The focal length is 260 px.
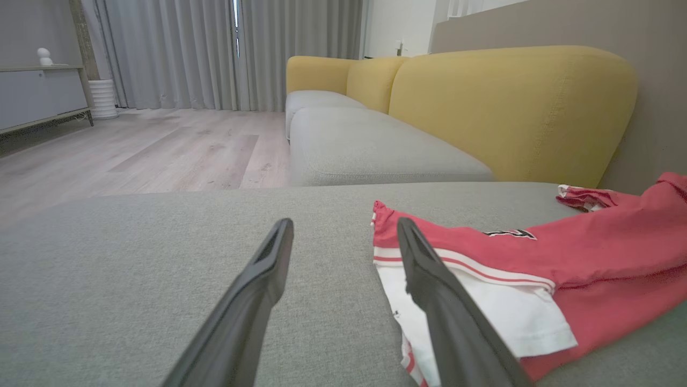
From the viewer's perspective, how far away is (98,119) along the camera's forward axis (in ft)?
7.88

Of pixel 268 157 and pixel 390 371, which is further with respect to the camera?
pixel 268 157

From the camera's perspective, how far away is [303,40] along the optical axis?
313.9 centimetres

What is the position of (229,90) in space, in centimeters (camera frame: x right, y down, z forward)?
(-142.7, -143.4, 324.7)

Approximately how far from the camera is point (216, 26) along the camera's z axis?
9.597 feet

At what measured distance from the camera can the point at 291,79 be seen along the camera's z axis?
2.56m

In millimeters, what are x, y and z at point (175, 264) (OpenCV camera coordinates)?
(-158, 56, 244)

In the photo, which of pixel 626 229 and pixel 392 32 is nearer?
pixel 626 229

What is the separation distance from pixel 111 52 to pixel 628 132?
4.26 m

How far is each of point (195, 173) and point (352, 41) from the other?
2.77 meters

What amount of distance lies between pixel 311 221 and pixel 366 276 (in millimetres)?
112

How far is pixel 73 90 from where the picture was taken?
1.97m

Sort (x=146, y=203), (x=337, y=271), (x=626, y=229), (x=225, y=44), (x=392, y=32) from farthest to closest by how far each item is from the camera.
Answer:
(x=225, y=44), (x=392, y=32), (x=146, y=203), (x=626, y=229), (x=337, y=271)

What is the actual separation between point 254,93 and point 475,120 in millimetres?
3123

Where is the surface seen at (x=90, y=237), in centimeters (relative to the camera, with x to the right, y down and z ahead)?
(-28.0, 3.6, 28.0)

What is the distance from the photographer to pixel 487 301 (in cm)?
20.4

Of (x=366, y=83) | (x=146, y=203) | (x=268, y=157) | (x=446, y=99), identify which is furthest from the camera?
(x=366, y=83)

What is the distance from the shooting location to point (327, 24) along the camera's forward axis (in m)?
3.11

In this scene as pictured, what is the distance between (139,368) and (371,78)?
2050mm

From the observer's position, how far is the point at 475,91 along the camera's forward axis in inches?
34.21

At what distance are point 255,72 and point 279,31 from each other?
0.56 metres

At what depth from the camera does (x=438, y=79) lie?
1.09 meters

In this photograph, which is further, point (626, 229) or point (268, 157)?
point (268, 157)
